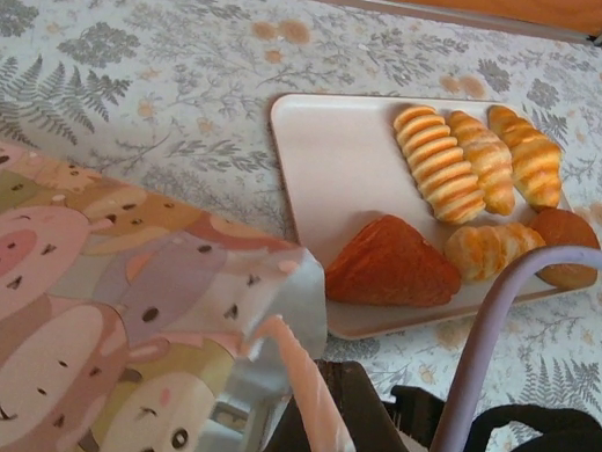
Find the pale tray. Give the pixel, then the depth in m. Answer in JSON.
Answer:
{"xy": [324, 158], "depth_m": 0.486}

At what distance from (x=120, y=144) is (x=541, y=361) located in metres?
0.478

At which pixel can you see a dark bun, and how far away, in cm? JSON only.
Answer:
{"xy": [566, 226], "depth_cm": 49.5}

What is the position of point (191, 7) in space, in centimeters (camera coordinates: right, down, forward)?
(-12.4, -24.8, 51.8)

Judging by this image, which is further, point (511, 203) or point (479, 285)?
point (511, 203)

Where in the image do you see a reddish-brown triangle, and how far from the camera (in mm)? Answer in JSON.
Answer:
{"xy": [388, 263], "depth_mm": 408}

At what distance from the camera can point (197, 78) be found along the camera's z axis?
18.90 inches

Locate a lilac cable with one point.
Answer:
(479, 344)

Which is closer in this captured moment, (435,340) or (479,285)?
(435,340)

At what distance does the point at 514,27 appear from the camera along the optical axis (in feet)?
2.384

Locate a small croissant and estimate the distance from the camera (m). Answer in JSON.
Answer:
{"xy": [492, 250], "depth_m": 0.446}

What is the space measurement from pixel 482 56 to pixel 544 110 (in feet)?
0.406

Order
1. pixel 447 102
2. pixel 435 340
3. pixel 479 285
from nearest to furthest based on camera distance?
pixel 435 340, pixel 479 285, pixel 447 102

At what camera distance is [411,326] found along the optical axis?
42.4 centimetres

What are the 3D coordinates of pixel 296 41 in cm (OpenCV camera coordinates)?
(-0.5, -22.4, 54.9)

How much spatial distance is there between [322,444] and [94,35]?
50.4cm

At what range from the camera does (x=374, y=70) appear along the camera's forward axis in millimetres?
571

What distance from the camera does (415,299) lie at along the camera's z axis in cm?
41.8

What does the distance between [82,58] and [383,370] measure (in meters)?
0.414

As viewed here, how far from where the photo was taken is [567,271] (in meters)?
0.485

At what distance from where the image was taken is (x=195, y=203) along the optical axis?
16.59 inches

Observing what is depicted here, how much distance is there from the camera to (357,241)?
16.93 inches
